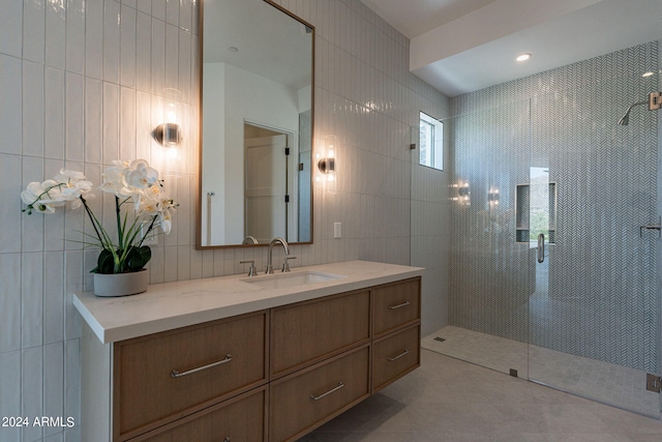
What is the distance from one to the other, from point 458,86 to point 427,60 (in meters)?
0.62

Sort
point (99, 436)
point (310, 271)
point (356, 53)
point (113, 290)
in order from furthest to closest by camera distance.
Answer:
point (356, 53)
point (310, 271)
point (113, 290)
point (99, 436)

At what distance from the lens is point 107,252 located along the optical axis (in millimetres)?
1269

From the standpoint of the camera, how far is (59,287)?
1.24 meters

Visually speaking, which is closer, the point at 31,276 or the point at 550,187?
the point at 31,276

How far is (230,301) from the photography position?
3.87ft

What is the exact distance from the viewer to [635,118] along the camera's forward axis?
2279mm

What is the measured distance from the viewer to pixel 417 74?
124 inches

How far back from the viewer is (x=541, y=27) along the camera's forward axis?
229cm

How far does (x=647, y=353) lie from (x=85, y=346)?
11.2 ft

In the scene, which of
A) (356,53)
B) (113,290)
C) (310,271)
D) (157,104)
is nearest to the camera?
(113,290)

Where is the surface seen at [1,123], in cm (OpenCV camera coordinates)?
(-115, -34, 112)

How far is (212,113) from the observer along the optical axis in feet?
5.50

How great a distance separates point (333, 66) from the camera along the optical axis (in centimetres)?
234

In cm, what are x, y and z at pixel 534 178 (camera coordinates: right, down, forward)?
(166, -35, 264)

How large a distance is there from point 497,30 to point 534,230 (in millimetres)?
1588

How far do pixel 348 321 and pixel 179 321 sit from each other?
0.84 m

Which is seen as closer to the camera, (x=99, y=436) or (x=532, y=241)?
(x=99, y=436)

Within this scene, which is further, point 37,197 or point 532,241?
point 532,241

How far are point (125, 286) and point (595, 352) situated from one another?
10.7 ft

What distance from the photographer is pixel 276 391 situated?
1.31 metres

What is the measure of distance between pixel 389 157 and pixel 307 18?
1.28 metres

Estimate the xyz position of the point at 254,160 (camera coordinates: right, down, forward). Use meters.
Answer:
(-0.44, -0.35, 1.87)
